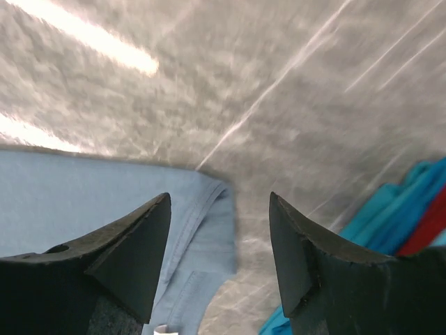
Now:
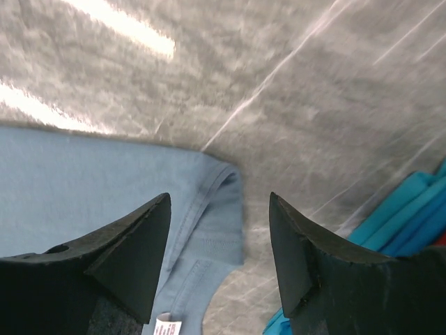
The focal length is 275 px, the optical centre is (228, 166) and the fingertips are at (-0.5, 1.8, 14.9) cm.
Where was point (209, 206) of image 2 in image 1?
[204, 220]
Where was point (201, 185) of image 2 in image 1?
[197, 201]
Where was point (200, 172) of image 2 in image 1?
[196, 188]
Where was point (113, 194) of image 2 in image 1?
[114, 211]
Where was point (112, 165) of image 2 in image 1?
[114, 184]
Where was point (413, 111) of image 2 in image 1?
[379, 132]
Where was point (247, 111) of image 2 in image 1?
[237, 133]
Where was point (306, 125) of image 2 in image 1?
[289, 145]
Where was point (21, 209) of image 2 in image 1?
[23, 228]
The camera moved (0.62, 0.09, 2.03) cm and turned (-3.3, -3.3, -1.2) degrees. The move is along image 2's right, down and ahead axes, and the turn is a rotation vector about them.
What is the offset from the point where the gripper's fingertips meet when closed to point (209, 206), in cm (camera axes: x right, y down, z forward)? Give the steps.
Same point in image 1: (204, 220)
Lens distortion: small
With the camera's turn undone = (204, 220) rotated by (3.3, 3.3, 1.2) degrees = (219, 203)
Disparity in x = 219 - 209 = 10 px
Pixels from centre = 219 - 228 = -9 px
Depth = (focal length · move right - pixels from centre · move ahead) / disparity = (275 · 0.62 - (-9) · 2.03) / 10 = (170.5 - (-18.27)) / 10 = 188.77 / 10 = 18.9 cm
Right of the camera = (x - centre x) · depth / focal length = (209 - 228) · 18.9 / 275 = -1.3 cm
Down from the camera = (y - centre y) · depth / focal length = (206 - 166) · 18.9 / 275 = 2.7 cm
From the fingertips = (right, down, depth) - fingertips = (-1.3, 2.7, 18.9) - (-0.5, 1.8, 14.9) = (-0.8, 0.9, 4.0) cm
Between the fingers? no
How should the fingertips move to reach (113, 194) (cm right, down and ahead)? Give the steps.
Same point in image 1: (114, 211)
Lens distortion: small
With the camera's turn undone = (114, 211) rotated by (3.3, 3.3, 1.2) degrees = (132, 192)
Disparity in x = 132 - 113 = 19 px
Pixels from centre = 132 - 228 = -96 px
Depth = (focal length · move right - pixels from centre · move ahead) / disparity = (275 · 0.62 - (-96) · 2.03) / 19 = (170.5 - (-194.88)) / 19 = 365.38 / 19 = 19.2 cm
Right of the camera = (x - centre x) · depth / focal length = (113 - 228) · 19.2 / 275 = -8.0 cm
Down from the camera = (y - centre y) · depth / focal length = (194 - 166) · 19.2 / 275 = 2.0 cm
From the fingertips = (right, down, depth) - fingertips = (-8.0, 2.0, 19.2) - (-0.5, 1.8, 14.9) = (-7.5, 0.2, 4.3) cm
Between the fingers? no
